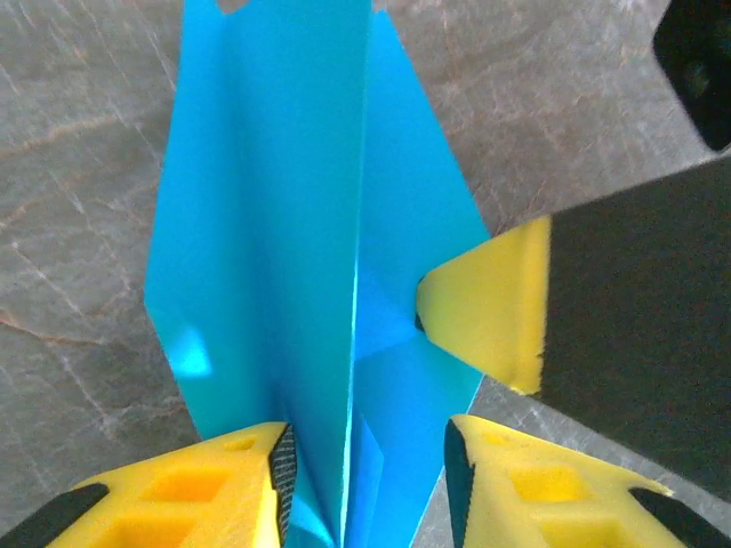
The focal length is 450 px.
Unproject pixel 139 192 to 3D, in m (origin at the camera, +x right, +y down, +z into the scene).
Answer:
(-0.059, -0.022, 0.120)

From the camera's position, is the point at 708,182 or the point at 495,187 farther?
the point at 495,187

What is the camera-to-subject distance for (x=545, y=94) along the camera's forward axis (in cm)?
19.2

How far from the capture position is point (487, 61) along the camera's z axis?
7.09 inches

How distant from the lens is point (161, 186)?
0.111 m

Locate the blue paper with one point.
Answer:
[286, 228]

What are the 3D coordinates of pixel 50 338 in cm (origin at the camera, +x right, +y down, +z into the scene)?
(-7.5, 1.5, 10.8)

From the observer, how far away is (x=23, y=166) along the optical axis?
11.0cm

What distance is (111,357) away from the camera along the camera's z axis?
0.368 ft

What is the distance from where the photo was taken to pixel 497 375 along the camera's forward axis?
0.286ft

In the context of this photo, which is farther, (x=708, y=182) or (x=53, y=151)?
(x=53, y=151)

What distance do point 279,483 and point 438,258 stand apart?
3.03 inches

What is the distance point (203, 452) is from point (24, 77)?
106 millimetres

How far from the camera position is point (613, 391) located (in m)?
0.078

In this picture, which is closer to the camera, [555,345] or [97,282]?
[555,345]

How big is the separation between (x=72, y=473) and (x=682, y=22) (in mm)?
199

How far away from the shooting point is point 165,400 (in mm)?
116

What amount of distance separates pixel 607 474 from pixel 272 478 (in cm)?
5.4
